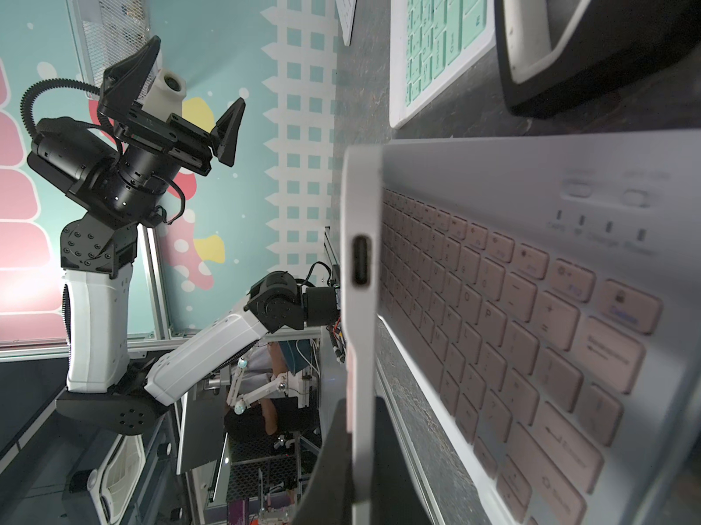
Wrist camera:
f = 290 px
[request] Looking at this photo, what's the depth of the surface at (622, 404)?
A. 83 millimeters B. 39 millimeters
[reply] A.
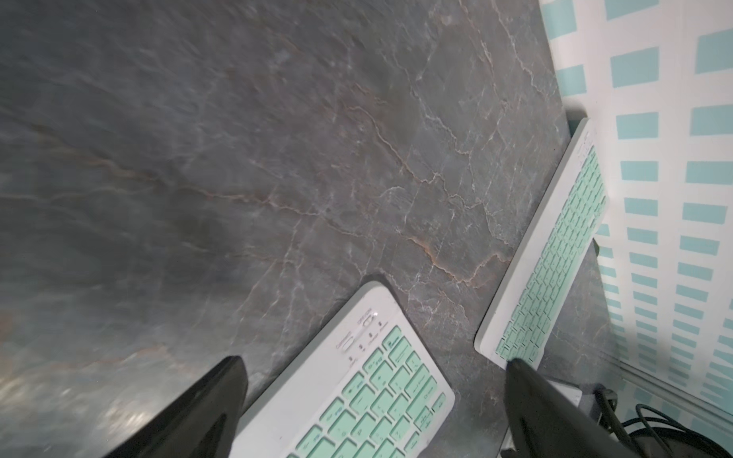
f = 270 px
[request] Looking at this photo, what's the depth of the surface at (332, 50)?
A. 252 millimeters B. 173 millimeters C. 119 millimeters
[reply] C.
